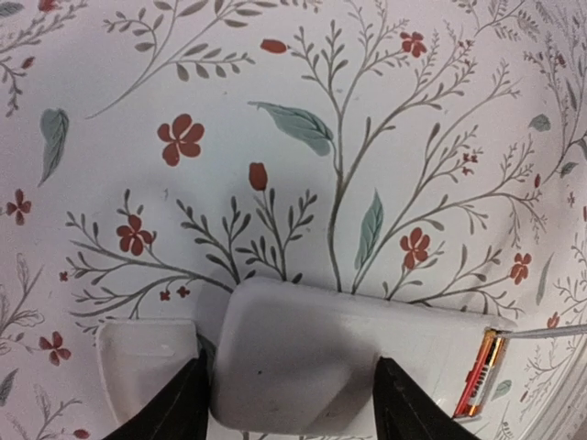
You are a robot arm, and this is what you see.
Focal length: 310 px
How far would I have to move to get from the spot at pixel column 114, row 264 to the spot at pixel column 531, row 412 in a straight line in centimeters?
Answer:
They're about 26.3 centimetres apart.
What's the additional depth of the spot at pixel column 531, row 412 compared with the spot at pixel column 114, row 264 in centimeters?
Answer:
5.0 centimetres, approximately.
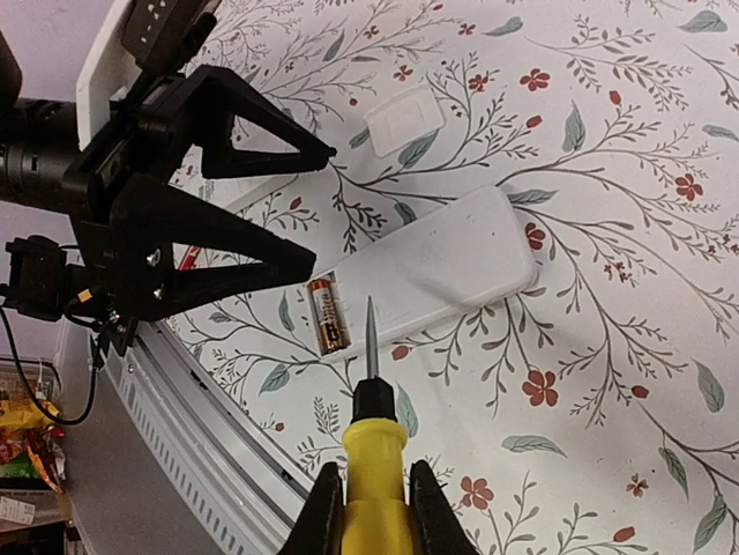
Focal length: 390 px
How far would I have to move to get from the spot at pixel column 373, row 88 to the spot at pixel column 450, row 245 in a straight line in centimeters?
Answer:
They're about 14.2 centimetres apart.
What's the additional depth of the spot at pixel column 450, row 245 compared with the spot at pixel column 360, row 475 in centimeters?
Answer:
10.3 centimetres, approximately.
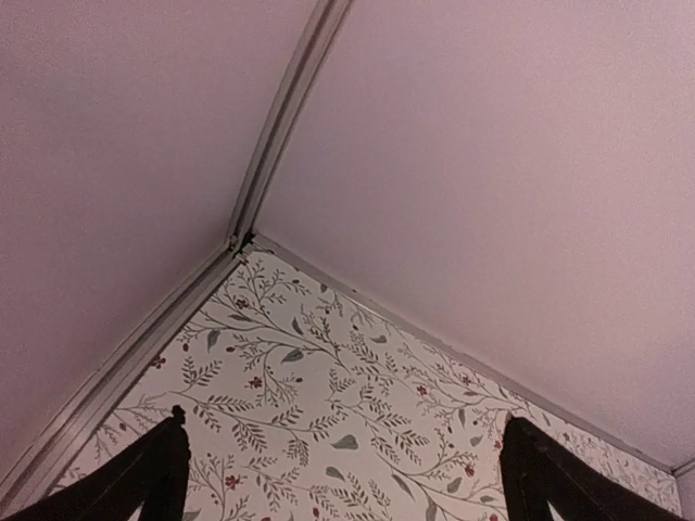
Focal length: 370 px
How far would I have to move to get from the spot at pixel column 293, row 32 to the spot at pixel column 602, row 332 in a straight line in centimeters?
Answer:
They're about 60.0 centimetres apart.
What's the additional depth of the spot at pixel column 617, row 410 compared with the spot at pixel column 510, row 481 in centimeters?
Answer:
46.0 centimetres, approximately.
